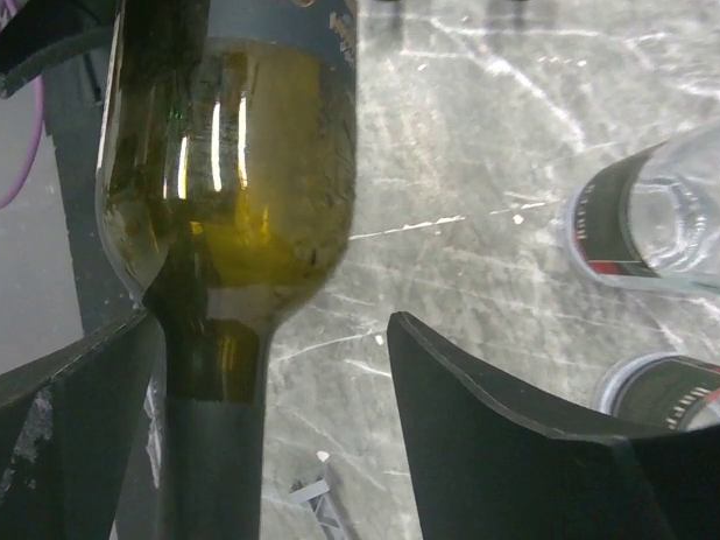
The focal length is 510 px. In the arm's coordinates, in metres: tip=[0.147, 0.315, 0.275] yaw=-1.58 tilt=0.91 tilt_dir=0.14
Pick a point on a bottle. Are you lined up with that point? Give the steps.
Bottle: pixel (228, 172)
Going straight down, the gripper lands at: (268, 321)
Gap right in the picture ≈ -0.003 m
Gap up in the picture ≈ 0.039 m
Picture right, in the arm's axes = (cos(yaw), sin(yaw)) = (cos(-1.58), sin(-1.58)) = (-0.009, -1.000)
Picture up, in the arm's axes = (-sin(yaw), cos(yaw)) = (1.000, -0.009)
Move = gap right · picture right + gap up · picture up = -0.003 · (-0.009, -1.000) + 0.039 · (1.000, -0.009) = (0.039, 0.003) m
Goal = tip + move = (0.147, 0.315) + (0.039, 0.003) = (0.186, 0.318) m
Distance to move = √(0.039² + 0.003²) = 0.039 m
Lined up (within 0.02 m)? 0.039 ≥ 0.02, so no
